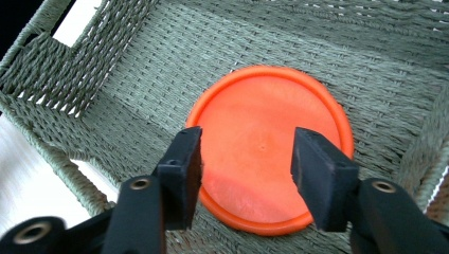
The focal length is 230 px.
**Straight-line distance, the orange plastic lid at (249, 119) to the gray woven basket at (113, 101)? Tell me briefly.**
My estimate is 8.5 in.

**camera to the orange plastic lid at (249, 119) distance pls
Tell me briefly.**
It's about 8.9 in away.

